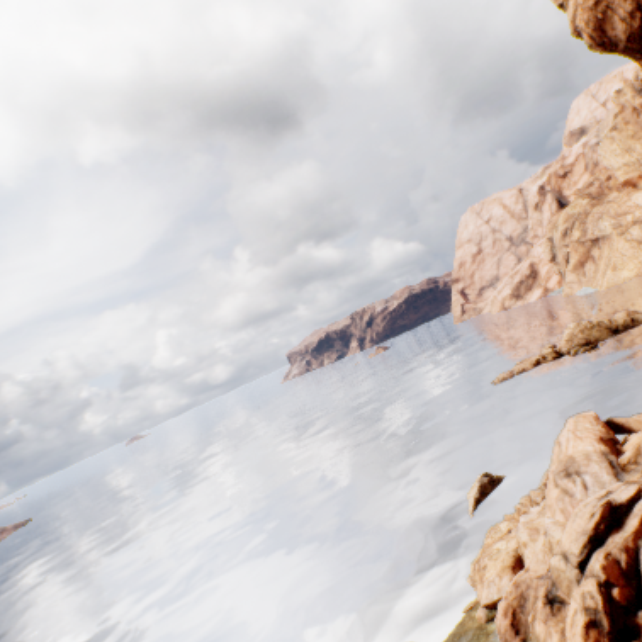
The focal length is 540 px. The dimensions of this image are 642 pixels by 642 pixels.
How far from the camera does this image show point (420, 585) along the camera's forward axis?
2347 cm

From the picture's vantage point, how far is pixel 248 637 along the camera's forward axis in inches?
1041

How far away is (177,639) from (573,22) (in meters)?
49.5

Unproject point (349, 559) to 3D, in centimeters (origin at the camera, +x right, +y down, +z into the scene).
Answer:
(169, 1381, 2987)

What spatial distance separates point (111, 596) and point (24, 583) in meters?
30.6

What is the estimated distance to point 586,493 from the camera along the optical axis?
50.2 ft

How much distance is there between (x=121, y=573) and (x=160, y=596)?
14.1 m

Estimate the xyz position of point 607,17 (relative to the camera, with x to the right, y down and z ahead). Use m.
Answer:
(20.02, -20.73, 38.10)

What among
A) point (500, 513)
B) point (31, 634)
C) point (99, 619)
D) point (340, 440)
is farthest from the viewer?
point (340, 440)

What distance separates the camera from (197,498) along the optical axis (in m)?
69.3

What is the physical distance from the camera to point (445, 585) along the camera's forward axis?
22480 mm

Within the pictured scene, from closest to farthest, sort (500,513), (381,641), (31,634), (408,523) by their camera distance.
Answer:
1. (381,641)
2. (500,513)
3. (408,523)
4. (31,634)

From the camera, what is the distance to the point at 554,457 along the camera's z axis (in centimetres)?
1704

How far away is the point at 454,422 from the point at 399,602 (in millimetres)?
26877

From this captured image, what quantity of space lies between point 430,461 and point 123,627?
24.3 m

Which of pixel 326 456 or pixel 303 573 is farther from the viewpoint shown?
pixel 326 456

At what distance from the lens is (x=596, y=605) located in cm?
1152

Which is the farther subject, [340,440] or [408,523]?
[340,440]

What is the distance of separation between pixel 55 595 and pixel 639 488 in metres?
57.9

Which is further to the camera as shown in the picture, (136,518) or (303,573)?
(136,518)

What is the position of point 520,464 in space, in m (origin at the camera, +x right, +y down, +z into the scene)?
(12.34, 8.94, 31.53)

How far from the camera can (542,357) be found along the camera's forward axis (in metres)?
55.2

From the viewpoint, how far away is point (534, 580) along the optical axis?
50.2ft
